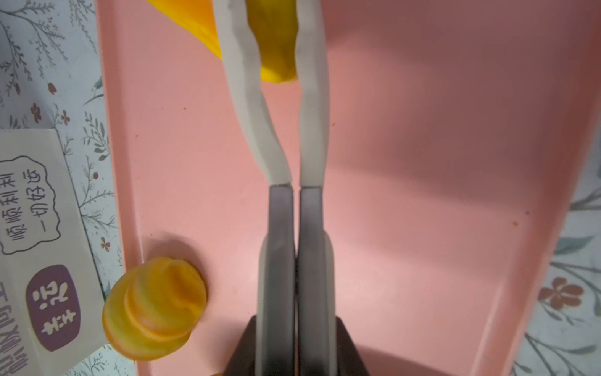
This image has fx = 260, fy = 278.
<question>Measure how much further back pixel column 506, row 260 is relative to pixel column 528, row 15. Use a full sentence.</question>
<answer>The depth gap between pixel column 528, row 15 and the farther pixel column 506, row 260 is 0.9 in.</answer>
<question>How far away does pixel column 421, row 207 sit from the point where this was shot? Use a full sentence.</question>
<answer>The depth of pixel column 421, row 207 is 5.2 in.</answer>
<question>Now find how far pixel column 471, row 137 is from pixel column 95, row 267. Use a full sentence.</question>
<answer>Measured in 3D, the distance from pixel column 95, row 267 to pixel column 471, row 137 is 13.4 in.</answer>
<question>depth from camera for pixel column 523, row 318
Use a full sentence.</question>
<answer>From the viewpoint of this photo, pixel column 523, row 318 is 4.6 in away.</answer>
